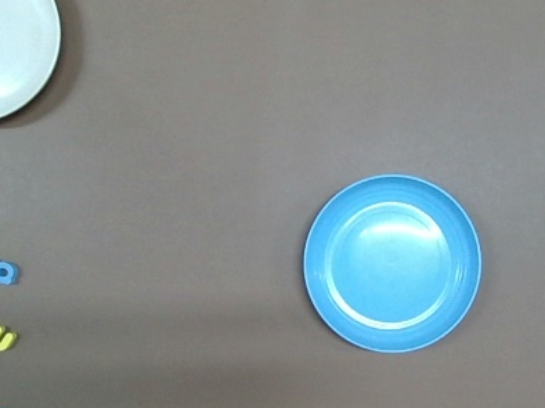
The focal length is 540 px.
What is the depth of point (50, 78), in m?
0.601
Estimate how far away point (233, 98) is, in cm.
61.0
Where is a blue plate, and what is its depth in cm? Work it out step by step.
Position in the image: (392, 251)
Opposite edges: (392, 174), (392, 351)
Apparent span = 351 − 174 = 177 px
Actual span ≈ 19.7 cm
Distance = focal length × actual span / apparent span = 540 × 19.7 / 177 = 60.1 cm
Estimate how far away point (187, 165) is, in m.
0.609
